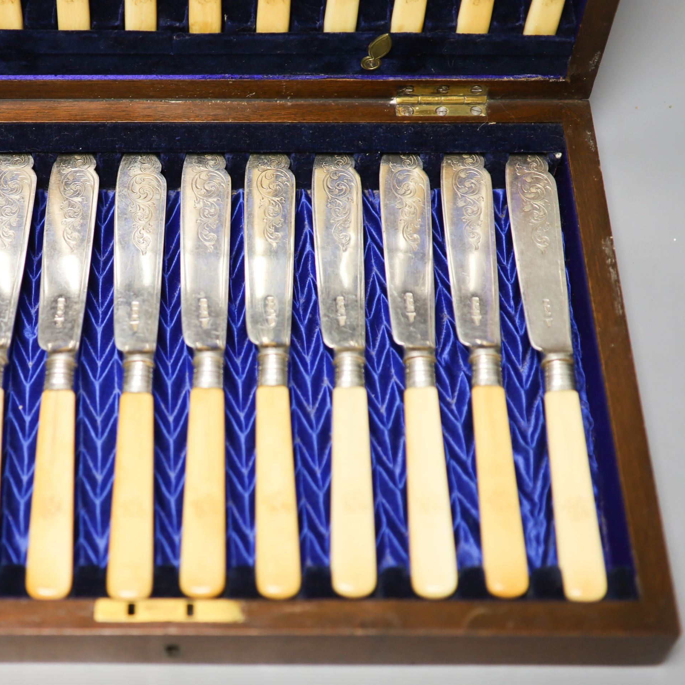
Compute the depth of the knife near (556, 371) in camera coordinates. Answer in millimetres. No need to be exact. Leave out the unit. 618
What depth does the camera see the row of knives near (139, 367) at? Answer in millimetres. No need to be exact. Leave out the unit. 617
Camera distance of the silver knife blade near (539, 252)? Answer in millimetres. No need to be exact. Leave out the unit. 644
Give me the depth of the surface at (577, 209). Answer in millimetres. No need to be exact. Leave out the unit. 645
What's the depth of the surface at (138, 24) in this frame? Answer in millimetres. No need to be exact. Leave out the unit. 657
